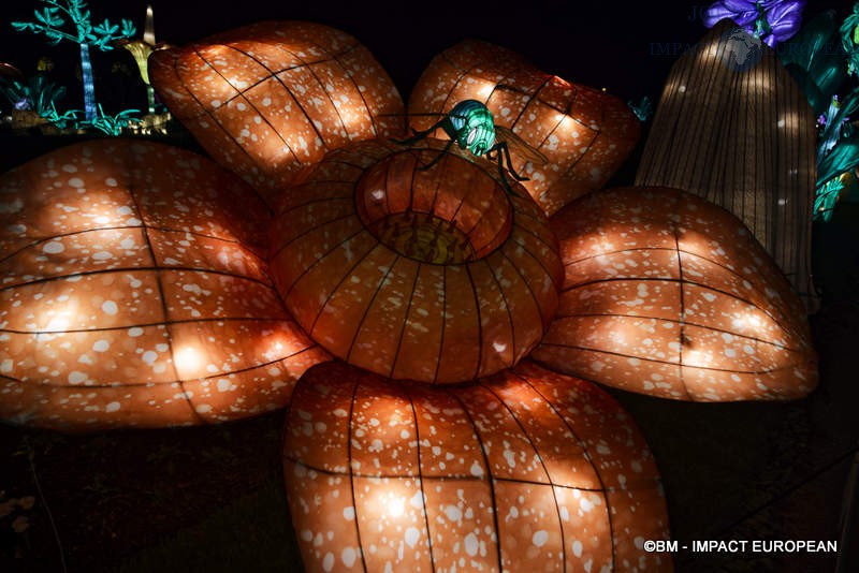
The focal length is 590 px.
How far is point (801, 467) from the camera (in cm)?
242.6
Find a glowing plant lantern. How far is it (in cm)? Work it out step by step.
Location: (415, 262)
Edges: (277, 219), (554, 305)
Span in pixels = √((554 − 277)² + (305 − 219)²) = 290 px
True span ≈ 94.1 cm
Distance = focal length × true span / span in pixels = 590 × 94.1 / 290 = 191.4 cm
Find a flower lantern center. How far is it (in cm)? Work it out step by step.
Location: (434, 207)
Edges: (357, 188), (510, 225)
Span in pixels = √((510 − 357)² + (225 − 188)²) = 157 px
True span ≈ 61.2 cm
Distance = focal length × true span / span in pixels = 590 × 61.2 / 157 = 230.0 cm
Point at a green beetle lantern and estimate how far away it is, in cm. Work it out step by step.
Location: (479, 137)
Edges: (415, 131), (544, 162)
Span in pixels = √((544 − 415)² + (162 − 131)²) = 133 px
True span ≈ 52.9 cm
Distance = focal length × true span / span in pixels = 590 × 52.9 / 133 = 234.7 cm
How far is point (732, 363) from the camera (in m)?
2.00
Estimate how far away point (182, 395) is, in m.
1.63
